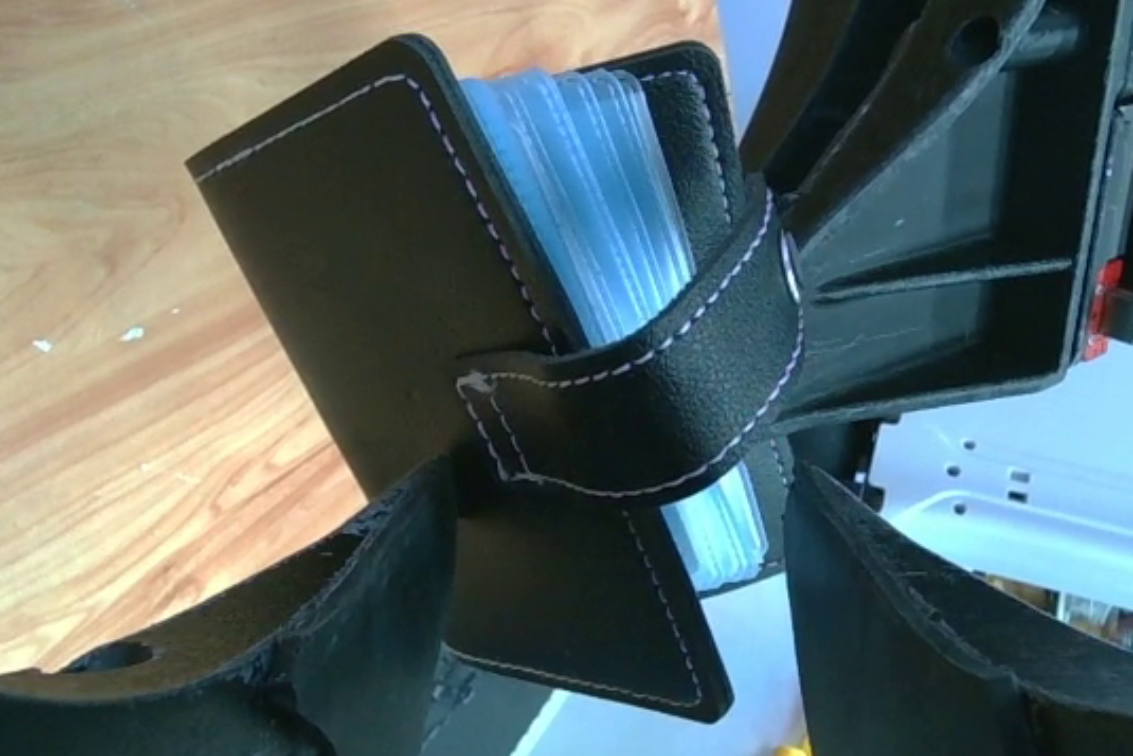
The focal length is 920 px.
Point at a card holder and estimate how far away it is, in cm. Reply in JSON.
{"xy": [354, 187], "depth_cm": 12.6}
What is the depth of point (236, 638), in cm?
7.8
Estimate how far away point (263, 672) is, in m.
0.07
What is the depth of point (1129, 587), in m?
0.41
